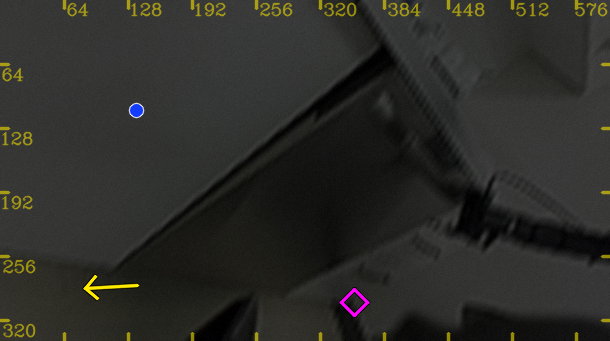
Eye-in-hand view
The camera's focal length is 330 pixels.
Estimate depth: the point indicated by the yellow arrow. Roughly 30.3 in.
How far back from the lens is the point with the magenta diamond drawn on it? About 59.5 in from the camera.
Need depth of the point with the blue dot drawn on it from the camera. Estimated at 18.6 in.
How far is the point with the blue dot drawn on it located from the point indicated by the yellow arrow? Straight line: 21.3 in.
